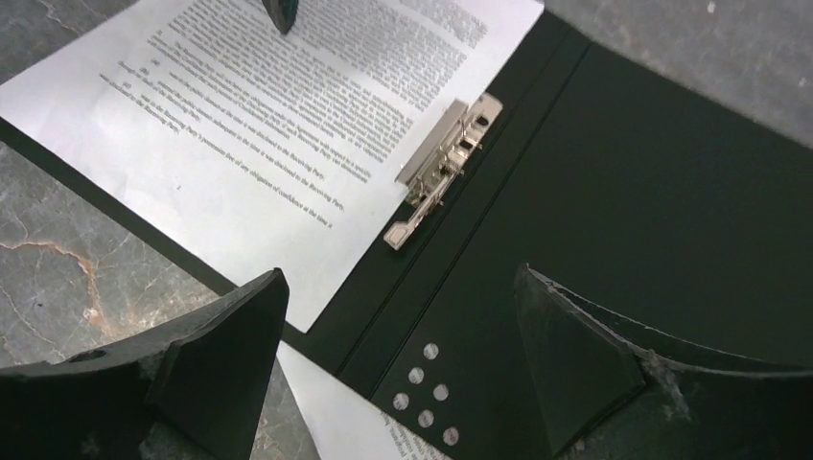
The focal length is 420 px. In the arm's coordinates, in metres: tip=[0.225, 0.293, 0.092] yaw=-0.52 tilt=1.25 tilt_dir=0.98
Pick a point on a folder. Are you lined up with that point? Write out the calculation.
Folder: at (596, 179)
Going straight down, the gripper lands at: (373, 313)
Gap right in the image ≈ 0.146 m
Gap up in the image ≈ 0.092 m
Image right, in the arm's axes = (cos(yaw), sin(yaw)) = (cos(-0.52), sin(-0.52)) = (0.868, -0.497)
Image up, in the arm's axes = (-sin(yaw), cos(yaw)) = (0.497, 0.868)
Move = gap right * image right + gap up * image up = 0.146 * (0.868, -0.497) + 0.092 * (0.497, 0.868) = (0.172, 0.007) m
Target = tip + move = (0.225, 0.293) + (0.172, 0.007) = (0.397, 0.300) m
Length of the move = sqrt(0.172^2 + 0.007^2) = 0.172 m
Lined up (within 0.02 m)? 0.172 >= 0.02, so no
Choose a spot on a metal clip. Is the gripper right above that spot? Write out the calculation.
Metal clip: at (432, 168)
Going straight down, the gripper lands at: (373, 313)
Gap right in the image ≈ 0.032 m
Gap up in the image ≈ 0.086 m
Image right, in the arm's axes = (cos(yaw), sin(yaw)) = (cos(-0.52), sin(-0.52)) = (0.868, -0.497)
Image up, in the arm's axes = (-sin(yaw), cos(yaw)) = (0.497, 0.868)
Move = gap right * image right + gap up * image up = 0.032 * (0.868, -0.497) + 0.086 * (0.497, 0.868) = (0.071, 0.059) m
Target = tip + move = (0.225, 0.293) + (0.071, 0.059) = (0.296, 0.352) m
Length of the move = sqrt(0.071^2 + 0.059^2) = 0.092 m
Lined up (within 0.02 m)? 0.092 >= 0.02, so no
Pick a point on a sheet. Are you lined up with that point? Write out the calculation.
Sheet: at (246, 129)
Going straight down, the gripper lands at: (373, 313)
Gap right in the image ≈ -0.079 m
Gap up in the image ≈ 0.106 m
Image right, in the arm's axes = (cos(yaw), sin(yaw)) = (cos(-0.52), sin(-0.52)) = (0.868, -0.497)
Image up, in the arm's axes = (-sin(yaw), cos(yaw)) = (0.497, 0.868)
Move = gap right * image right + gap up * image up = -0.079 * (0.868, -0.497) + 0.106 * (0.497, 0.868) = (-0.016, 0.131) m
Target = tip + move = (0.225, 0.293) + (-0.016, 0.131) = (0.209, 0.424) m
Length of the move = sqrt((-0.016)^2 + 0.131^2) = 0.132 m
Lined up (within 0.02 m)? 0.132 >= 0.02, so no
